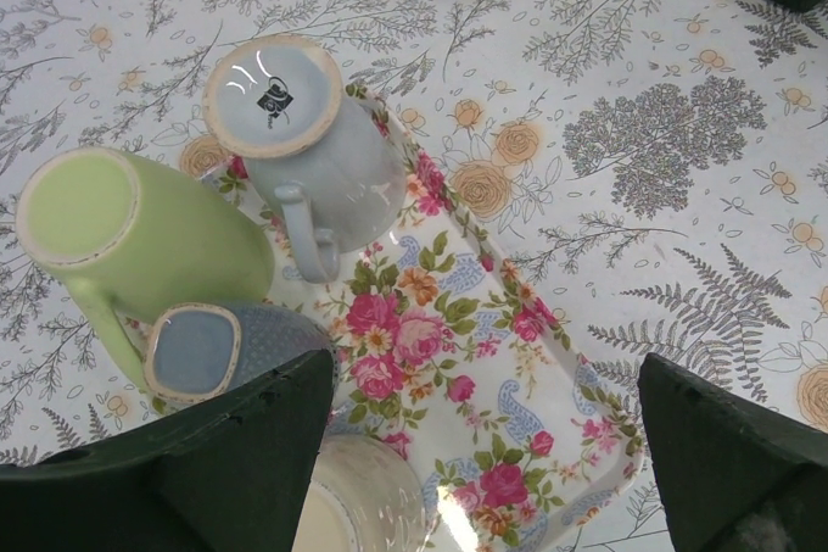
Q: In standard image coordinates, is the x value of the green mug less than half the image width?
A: yes
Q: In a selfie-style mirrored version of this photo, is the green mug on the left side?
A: no
